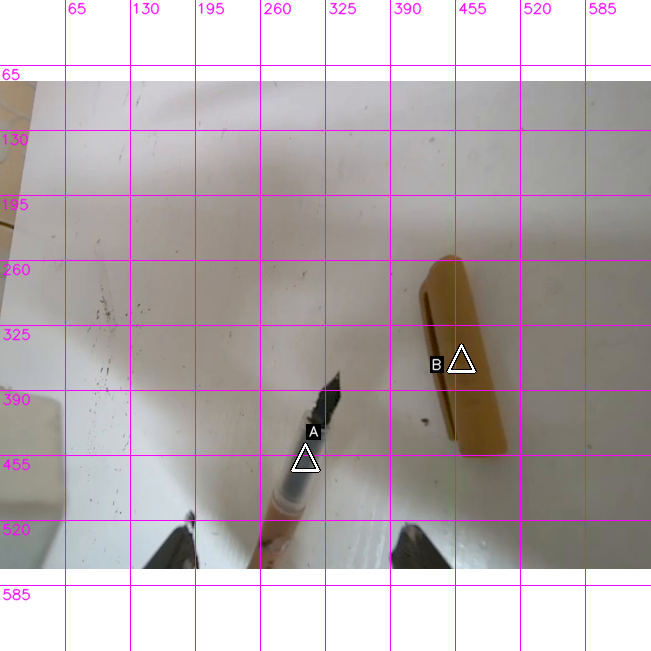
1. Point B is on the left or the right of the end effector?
right
